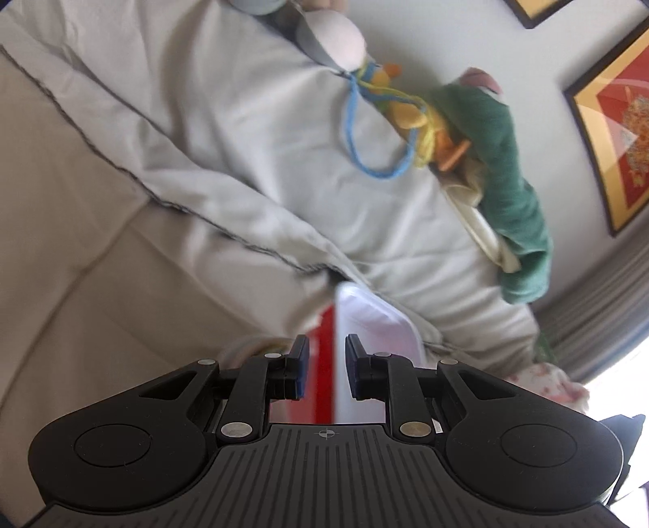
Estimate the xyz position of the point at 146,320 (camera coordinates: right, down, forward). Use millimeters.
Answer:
(-188, 55, 276)

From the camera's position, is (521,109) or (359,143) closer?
(359,143)

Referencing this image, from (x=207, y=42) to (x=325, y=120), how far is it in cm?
24.6

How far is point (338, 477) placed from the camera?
4.8 centimetres

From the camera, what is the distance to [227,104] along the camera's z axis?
1.349 feet

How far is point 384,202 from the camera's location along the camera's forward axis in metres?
0.56

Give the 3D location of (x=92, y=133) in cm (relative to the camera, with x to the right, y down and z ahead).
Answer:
(-35.3, -20.5, 32.3)

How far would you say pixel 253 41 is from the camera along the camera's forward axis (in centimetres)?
37.1

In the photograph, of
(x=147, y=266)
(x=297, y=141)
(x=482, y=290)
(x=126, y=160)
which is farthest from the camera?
(x=482, y=290)

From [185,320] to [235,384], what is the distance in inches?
10.38

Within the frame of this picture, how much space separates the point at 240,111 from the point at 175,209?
0.608 feet

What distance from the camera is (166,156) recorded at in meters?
0.41

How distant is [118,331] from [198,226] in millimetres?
199

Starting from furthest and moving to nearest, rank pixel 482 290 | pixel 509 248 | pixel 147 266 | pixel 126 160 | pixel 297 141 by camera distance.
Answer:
pixel 482 290
pixel 509 248
pixel 297 141
pixel 126 160
pixel 147 266

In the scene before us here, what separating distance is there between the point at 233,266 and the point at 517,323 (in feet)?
2.76

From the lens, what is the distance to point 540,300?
3.533 ft

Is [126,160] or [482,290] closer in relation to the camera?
[126,160]

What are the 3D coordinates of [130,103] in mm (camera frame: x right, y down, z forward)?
(-350, -296, 402)

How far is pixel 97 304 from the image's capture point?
0.804 feet

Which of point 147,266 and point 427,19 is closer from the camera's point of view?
point 147,266

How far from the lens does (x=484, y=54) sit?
0.54 metres

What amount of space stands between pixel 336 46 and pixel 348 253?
15.61 inches

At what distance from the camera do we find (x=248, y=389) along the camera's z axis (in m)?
0.08
